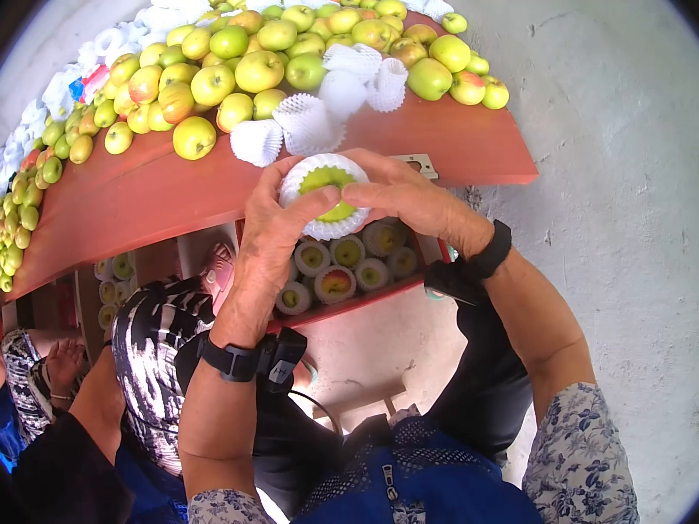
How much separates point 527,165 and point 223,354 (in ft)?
1.710

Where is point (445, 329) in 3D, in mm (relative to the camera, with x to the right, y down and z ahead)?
(287, 202, 750)

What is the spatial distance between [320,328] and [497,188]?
589mm

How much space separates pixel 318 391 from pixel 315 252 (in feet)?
1.304

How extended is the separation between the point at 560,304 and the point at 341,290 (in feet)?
1.499

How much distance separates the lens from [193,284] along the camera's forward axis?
454mm

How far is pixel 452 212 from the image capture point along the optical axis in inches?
9.04

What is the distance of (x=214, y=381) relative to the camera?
20.6cm

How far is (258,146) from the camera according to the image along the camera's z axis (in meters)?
0.305

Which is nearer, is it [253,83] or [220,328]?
[220,328]

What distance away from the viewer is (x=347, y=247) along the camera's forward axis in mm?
639

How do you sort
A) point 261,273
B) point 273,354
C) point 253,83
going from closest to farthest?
point 261,273
point 273,354
point 253,83

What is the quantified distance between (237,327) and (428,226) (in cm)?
19.2

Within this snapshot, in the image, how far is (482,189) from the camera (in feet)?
2.001

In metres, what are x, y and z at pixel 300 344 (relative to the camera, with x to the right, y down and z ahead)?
(-0.049, 0.082, 0.256)

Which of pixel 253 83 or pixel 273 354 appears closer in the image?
pixel 273 354

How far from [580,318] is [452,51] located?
50.3 cm

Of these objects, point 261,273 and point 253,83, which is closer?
point 261,273

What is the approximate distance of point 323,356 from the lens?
0.715 m

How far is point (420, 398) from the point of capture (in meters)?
0.687

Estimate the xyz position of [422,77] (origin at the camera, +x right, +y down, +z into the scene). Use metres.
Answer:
(0.111, -0.290, 0.335)

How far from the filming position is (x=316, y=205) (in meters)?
0.213

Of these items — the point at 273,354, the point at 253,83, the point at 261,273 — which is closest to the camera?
the point at 261,273
